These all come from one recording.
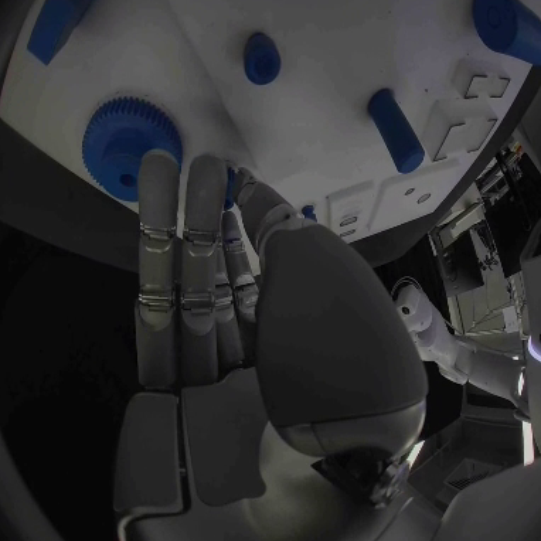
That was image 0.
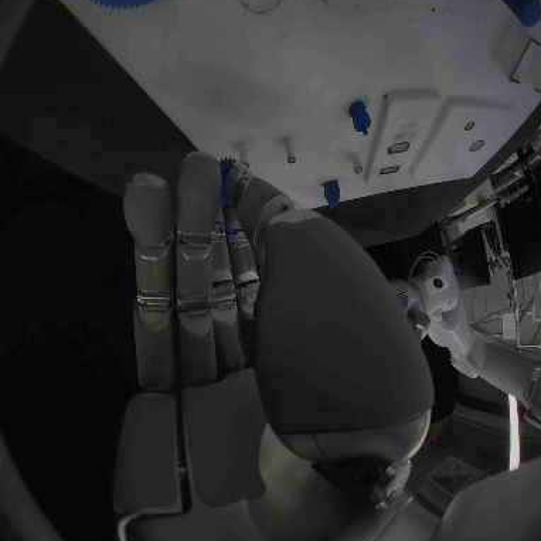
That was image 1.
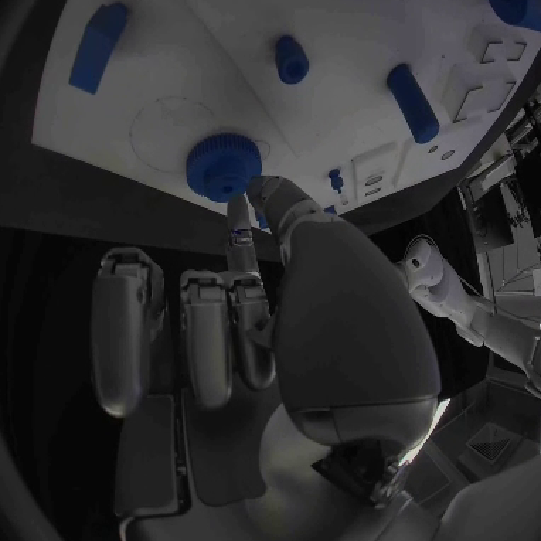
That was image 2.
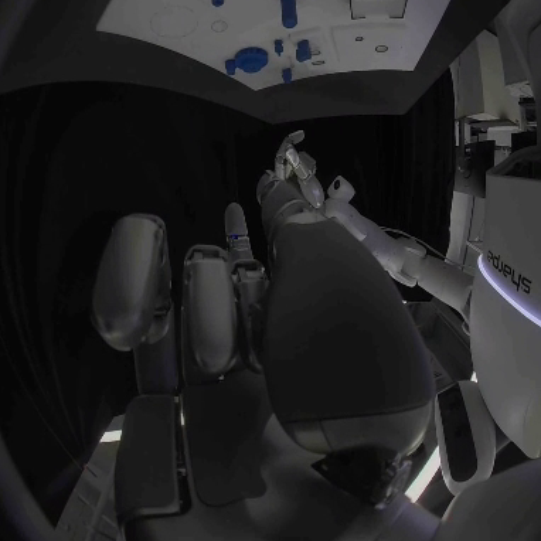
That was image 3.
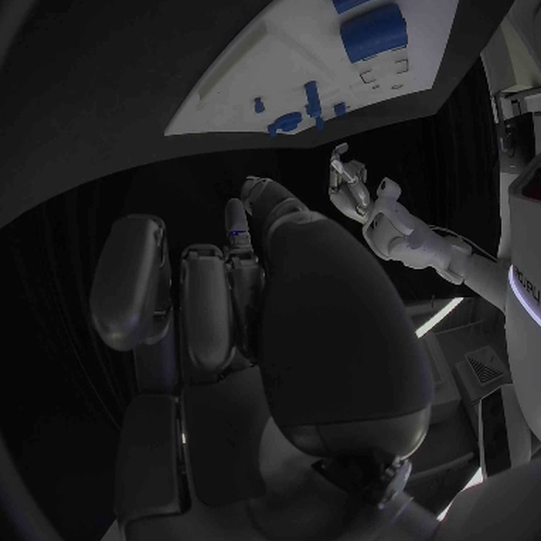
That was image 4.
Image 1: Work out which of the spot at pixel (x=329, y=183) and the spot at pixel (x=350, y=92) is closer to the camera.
the spot at pixel (x=350, y=92)
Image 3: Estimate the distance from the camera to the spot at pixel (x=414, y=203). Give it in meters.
roughly 1.068 m
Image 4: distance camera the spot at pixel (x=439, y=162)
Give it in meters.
roughly 0.855 m
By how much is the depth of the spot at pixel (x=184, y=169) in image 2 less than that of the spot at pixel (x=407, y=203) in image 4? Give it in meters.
0.870 m
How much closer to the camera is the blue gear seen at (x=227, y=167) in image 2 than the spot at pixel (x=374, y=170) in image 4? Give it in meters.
0.875 m
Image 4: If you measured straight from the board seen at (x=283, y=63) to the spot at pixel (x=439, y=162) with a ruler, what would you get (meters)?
roughly 1.358 m
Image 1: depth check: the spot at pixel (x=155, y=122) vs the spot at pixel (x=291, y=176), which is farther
the spot at pixel (x=291, y=176)
